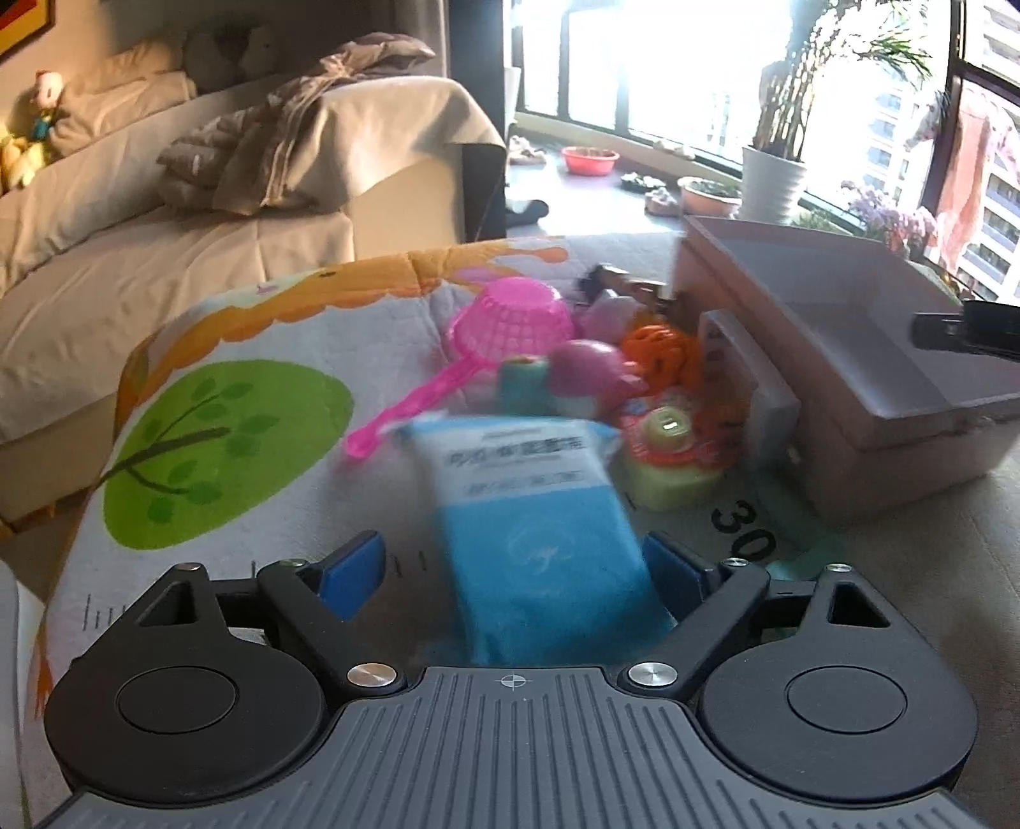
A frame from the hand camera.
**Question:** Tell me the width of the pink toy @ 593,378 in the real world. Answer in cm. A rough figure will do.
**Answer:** 4 cm

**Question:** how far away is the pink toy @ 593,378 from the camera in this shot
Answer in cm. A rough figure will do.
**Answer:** 21 cm

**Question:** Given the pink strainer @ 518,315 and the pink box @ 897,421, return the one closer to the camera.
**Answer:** The pink box

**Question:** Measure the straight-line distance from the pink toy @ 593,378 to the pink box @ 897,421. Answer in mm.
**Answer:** 136 mm

